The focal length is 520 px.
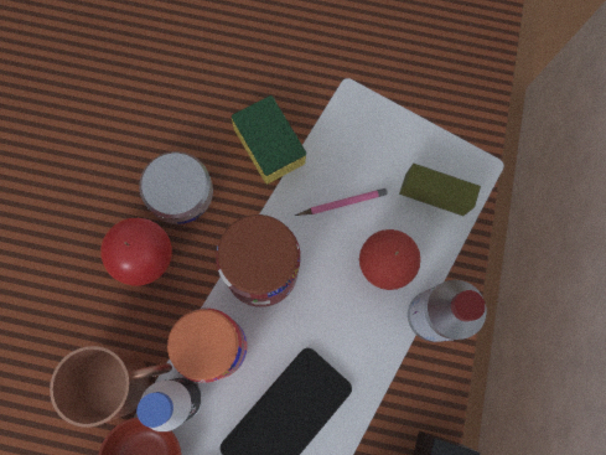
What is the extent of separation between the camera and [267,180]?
65.2 centimetres

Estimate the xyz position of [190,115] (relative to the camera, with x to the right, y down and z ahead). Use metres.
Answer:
(-0.147, -0.145, 0.686)

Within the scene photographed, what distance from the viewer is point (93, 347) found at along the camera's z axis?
1.734ft

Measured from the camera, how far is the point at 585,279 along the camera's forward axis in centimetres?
103.5

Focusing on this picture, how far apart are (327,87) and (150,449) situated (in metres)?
0.499

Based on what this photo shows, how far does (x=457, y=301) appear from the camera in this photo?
510 mm

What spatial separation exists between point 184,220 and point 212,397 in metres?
0.212

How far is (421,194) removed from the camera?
64.5cm

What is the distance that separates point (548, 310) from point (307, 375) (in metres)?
0.766

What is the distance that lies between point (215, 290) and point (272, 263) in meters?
0.135

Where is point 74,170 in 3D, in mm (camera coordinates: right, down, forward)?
(-289, -72, 661)

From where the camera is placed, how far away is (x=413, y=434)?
0.600 meters

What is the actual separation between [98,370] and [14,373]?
0.099 m

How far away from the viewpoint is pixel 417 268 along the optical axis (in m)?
0.596

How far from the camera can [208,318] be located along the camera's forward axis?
0.511m

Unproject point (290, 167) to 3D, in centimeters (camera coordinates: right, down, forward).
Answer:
(-1.6, -7.4, 65.6)

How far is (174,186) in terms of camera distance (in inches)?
24.61
